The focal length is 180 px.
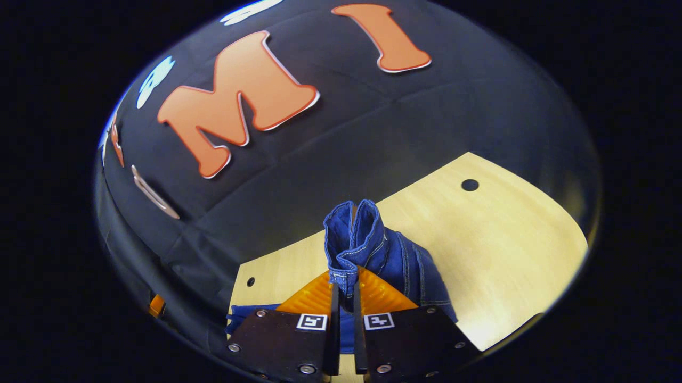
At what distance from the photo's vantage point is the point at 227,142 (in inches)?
11.73

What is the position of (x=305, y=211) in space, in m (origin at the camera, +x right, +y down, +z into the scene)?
(-0.105, 0.052, 0.480)

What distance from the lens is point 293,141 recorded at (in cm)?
33.7

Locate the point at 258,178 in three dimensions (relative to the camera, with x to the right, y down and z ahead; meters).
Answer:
(-0.203, -0.047, 0.378)

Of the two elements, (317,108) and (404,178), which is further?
(404,178)

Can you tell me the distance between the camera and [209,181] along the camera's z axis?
1.138 ft

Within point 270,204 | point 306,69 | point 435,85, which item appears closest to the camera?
point 306,69

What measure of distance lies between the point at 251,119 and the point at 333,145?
192mm

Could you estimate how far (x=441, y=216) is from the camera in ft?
1.164

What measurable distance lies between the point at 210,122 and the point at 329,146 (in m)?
0.283

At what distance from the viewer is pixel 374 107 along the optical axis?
0.314 metres

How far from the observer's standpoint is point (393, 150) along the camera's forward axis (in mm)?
397

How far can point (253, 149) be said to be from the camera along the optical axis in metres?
0.326

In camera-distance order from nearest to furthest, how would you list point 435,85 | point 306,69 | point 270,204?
point 306,69 → point 435,85 → point 270,204

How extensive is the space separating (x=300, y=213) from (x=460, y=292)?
0.453m

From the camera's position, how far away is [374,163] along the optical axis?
414mm

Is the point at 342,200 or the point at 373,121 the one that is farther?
the point at 342,200

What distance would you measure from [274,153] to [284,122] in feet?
0.275

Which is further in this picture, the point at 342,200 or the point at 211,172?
the point at 342,200

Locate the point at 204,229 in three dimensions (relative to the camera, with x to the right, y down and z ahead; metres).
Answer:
(-0.508, 0.140, 0.465)

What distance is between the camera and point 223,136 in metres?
0.286

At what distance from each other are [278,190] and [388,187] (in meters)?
0.304

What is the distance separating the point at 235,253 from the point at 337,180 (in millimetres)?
557
